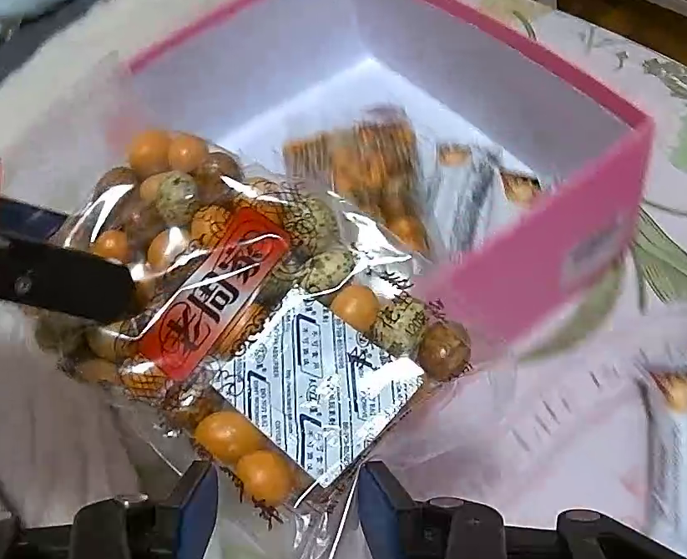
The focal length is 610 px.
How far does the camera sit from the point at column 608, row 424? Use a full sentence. Looking through the camera, the point at column 608, row 424 is about 31 centimeters away.
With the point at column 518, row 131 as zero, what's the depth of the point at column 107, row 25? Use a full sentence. Seen from the camera, the point at column 107, row 25 lies further off than the point at column 518, row 131 by about 32 centimeters.
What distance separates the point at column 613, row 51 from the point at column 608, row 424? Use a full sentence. The distance separating the point at column 613, row 51 and the point at column 608, row 424 is roughly 33 centimeters.
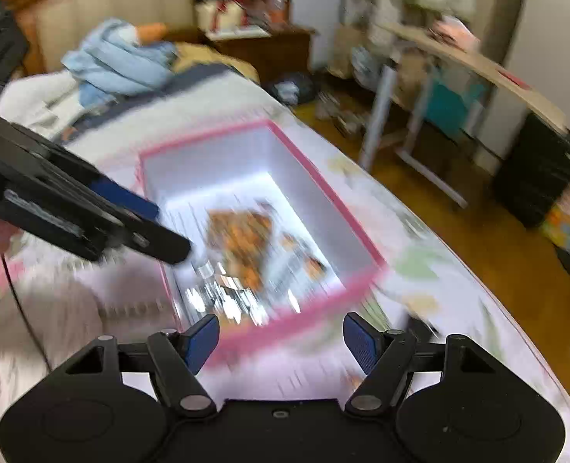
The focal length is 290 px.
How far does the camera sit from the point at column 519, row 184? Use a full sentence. Looking through the camera, the point at column 519, row 184 is about 104 centimeters away.
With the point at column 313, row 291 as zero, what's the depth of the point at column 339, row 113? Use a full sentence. Seen from the camera, the point at column 339, row 113 lies further off than the point at column 313, row 291 by about 111 centimeters.
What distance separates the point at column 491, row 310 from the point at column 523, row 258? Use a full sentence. The distance separating the point at column 491, row 310 and the point at column 523, row 258 is roughly 99 centimeters.
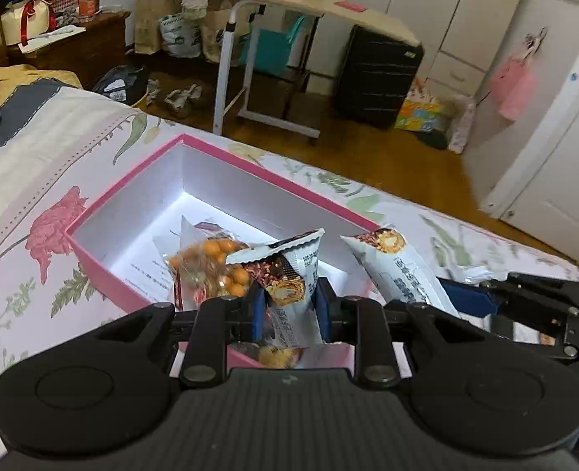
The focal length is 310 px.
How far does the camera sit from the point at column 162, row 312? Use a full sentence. Looking through the camera, the point at column 162, row 312 is about 9 centimeters away.
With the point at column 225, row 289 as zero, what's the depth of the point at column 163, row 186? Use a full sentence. Seen from the camera, the point at column 163, row 186 lies further off than the point at column 225, row 289 by about 10 centimeters.
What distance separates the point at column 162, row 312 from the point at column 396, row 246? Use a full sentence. The distance separating the point at column 162, row 312 and the point at column 396, row 246 is roughly 14 centimeters.
